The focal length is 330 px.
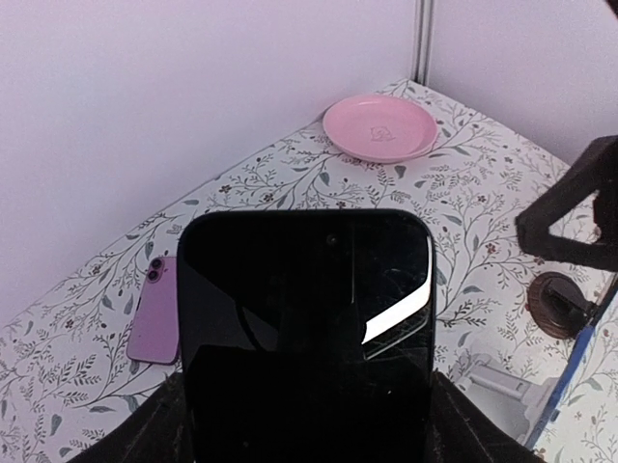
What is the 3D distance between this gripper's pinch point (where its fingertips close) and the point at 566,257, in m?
0.119

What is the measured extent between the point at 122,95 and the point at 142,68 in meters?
0.041

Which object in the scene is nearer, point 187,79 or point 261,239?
point 261,239

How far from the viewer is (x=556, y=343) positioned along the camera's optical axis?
0.965 ft

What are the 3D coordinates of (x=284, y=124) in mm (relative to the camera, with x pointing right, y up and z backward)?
(-38, 178, -556)

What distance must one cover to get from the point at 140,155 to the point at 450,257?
43.6 cm

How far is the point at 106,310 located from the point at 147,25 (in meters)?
0.370

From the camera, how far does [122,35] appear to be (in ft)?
0.995

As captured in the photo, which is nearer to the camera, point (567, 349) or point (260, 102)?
point (567, 349)

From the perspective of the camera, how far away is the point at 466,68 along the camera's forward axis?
23.67 inches

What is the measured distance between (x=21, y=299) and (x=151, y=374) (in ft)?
0.913

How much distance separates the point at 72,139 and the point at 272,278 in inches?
15.58

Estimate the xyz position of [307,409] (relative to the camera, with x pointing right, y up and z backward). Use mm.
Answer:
(0, -51, -83)

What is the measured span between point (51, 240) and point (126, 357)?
207 mm

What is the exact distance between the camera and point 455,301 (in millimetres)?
350

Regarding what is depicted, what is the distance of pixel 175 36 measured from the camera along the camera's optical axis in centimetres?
34.9

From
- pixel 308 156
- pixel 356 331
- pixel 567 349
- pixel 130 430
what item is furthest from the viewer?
pixel 308 156

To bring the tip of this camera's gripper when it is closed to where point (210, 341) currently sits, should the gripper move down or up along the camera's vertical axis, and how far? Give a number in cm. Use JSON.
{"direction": "up", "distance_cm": 1.9}

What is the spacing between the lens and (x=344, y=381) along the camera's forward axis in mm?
83

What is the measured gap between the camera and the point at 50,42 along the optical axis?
249mm

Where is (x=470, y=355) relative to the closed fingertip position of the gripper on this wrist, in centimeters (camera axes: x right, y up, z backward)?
(17.8, -8.7, -21.4)

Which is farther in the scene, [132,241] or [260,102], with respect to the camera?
[260,102]

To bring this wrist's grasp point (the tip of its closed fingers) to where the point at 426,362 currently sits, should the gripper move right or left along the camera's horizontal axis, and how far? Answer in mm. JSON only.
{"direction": "right", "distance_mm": 33}

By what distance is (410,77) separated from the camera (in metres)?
0.707

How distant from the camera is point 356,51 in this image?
1.830 feet

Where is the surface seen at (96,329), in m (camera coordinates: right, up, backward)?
(-0.278, -0.136, -0.362)

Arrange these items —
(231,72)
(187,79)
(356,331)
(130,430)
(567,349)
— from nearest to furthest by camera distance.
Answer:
(130,430) < (356,331) < (567,349) < (187,79) < (231,72)
